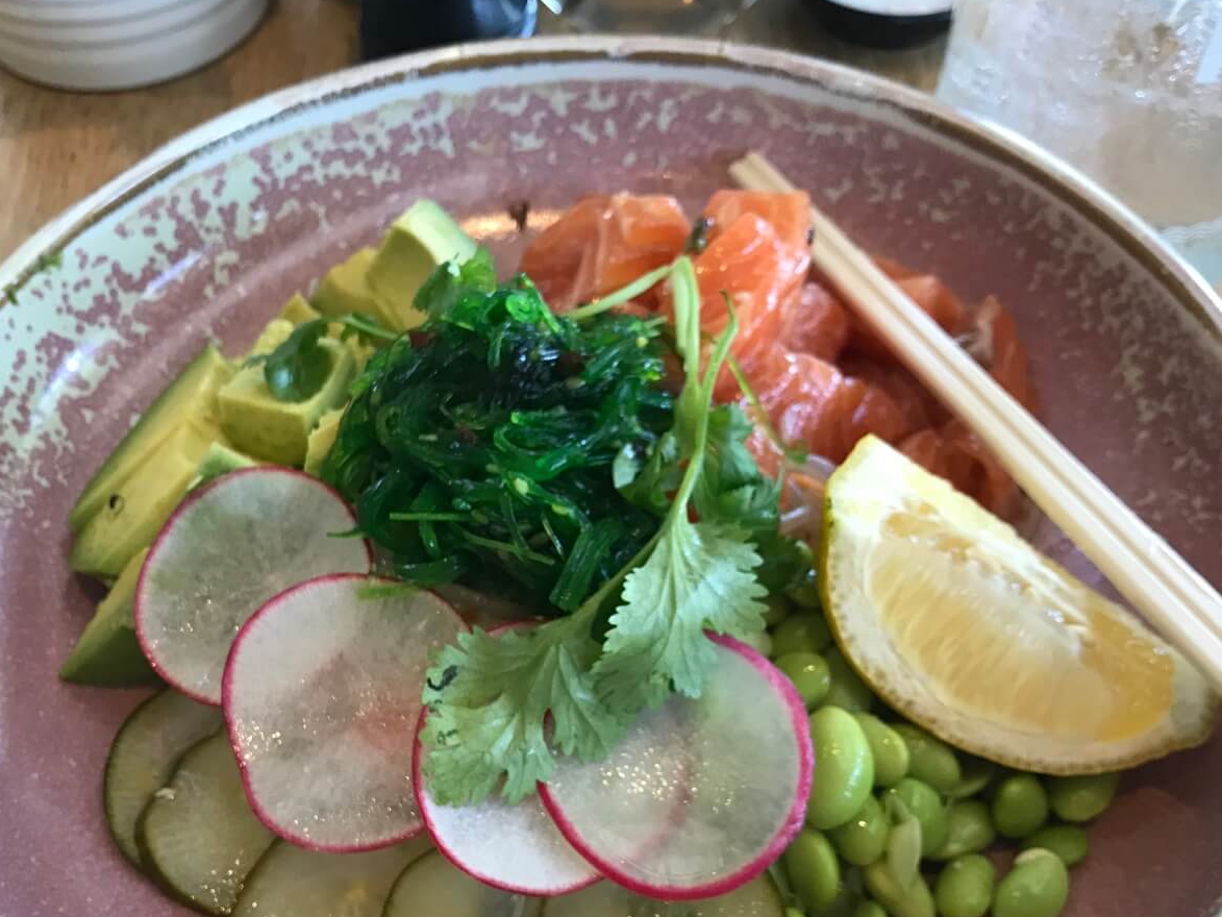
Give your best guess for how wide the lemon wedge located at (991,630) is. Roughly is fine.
3cm.
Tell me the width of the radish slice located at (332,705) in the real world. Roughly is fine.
4cm.
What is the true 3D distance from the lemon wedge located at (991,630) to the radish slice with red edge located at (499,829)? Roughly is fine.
8cm.
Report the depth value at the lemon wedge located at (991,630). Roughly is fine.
25cm.
